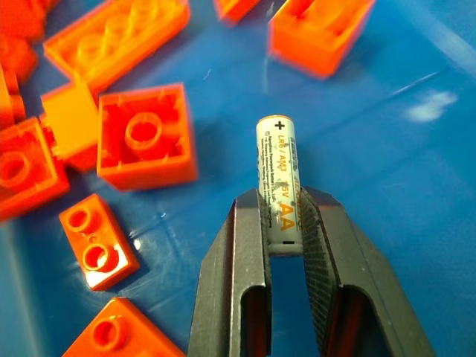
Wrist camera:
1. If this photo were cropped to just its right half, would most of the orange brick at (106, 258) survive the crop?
No
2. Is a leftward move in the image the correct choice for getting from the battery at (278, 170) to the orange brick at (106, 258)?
Yes
